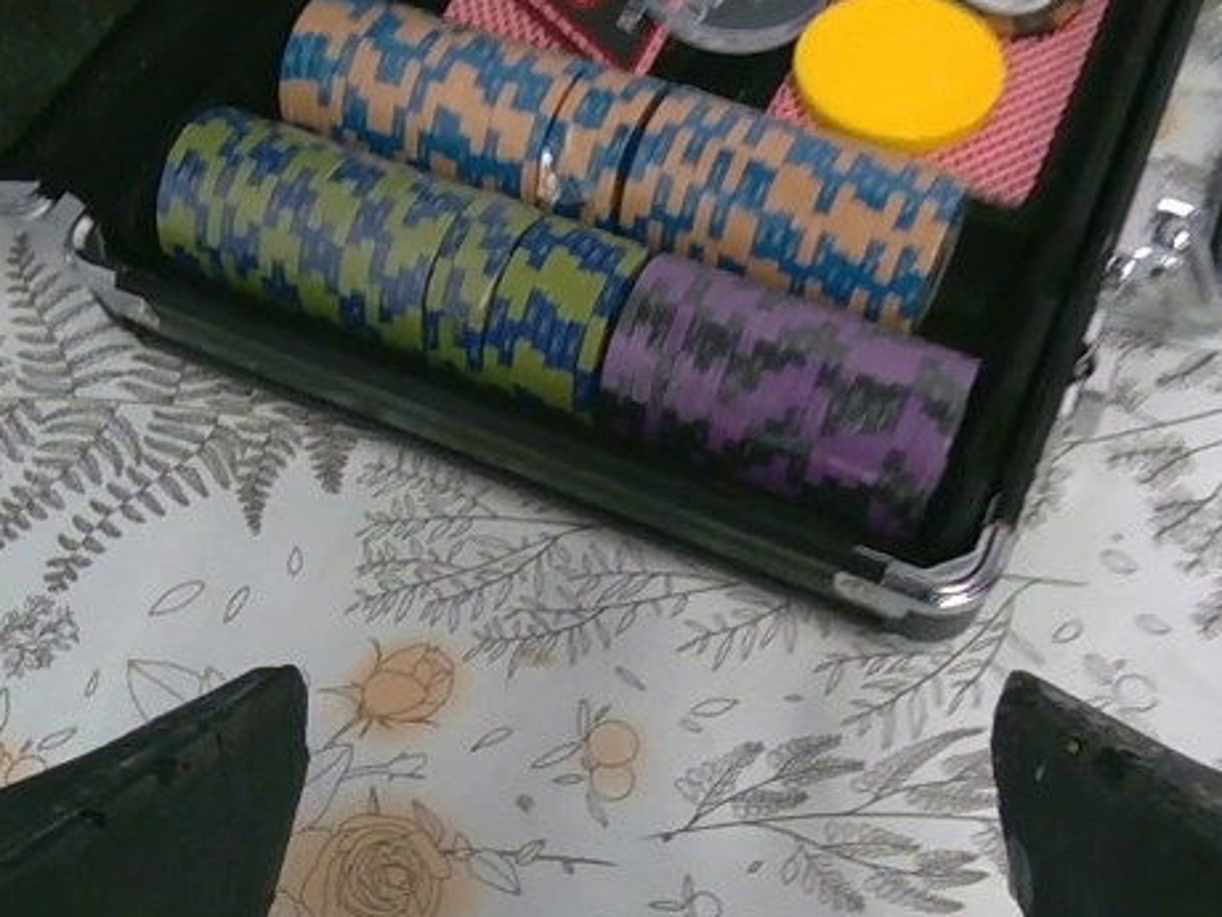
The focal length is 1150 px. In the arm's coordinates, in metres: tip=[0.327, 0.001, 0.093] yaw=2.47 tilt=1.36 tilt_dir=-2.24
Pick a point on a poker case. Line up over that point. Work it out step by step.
Poker case: pixel (17, 35)
Where the gripper would land: (651, 848)
Error right in the image: about -0.135 m
Error up in the image: about 0.160 m
Image right, in the arm's axes = (cos(yaw), sin(yaw)) = (cos(2.47), sin(2.47)) = (-0.783, 0.622)
Image up, in the arm's axes = (-sin(yaw), cos(yaw)) = (-0.622, -0.783)
Move = error right * image right + error up * image up = -0.135 * (-0.783, 0.622) + 0.160 * (-0.622, -0.783) = (0.006, -0.209) m
Target = tip + move = (0.327, 0.001) + (0.006, -0.209) = (0.333, -0.208) m
Length of the move = sqrt(0.006^2 + (-0.209)^2) = 0.209 m
Lined up before moving (within 0.02 m)? 0.209 >= 0.02, so no
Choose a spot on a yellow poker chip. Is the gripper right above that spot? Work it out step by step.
Yellow poker chip: pixel (901, 70)
Where the gripper would land: (651, 848)
Error right in the image: about 0.061 m
Error up in the image: about 0.174 m
Image right, in the arm's axes = (cos(yaw), sin(yaw)) = (cos(2.47), sin(2.47)) = (-0.783, 0.622)
Image up, in the arm's axes = (-sin(yaw), cos(yaw)) = (-0.622, -0.783)
Move = error right * image right + error up * image up = 0.061 * (-0.783, 0.622) + 0.174 * (-0.622, -0.783) = (-0.156, -0.098) m
Target = tip + move = (0.327, 0.001) + (-0.156, -0.098) = (0.171, -0.097) m
Length of the move = sqrt((-0.156)^2 + (-0.098)^2) = 0.184 m
Lined up (within 0.02 m)? 0.184 >= 0.02, so no
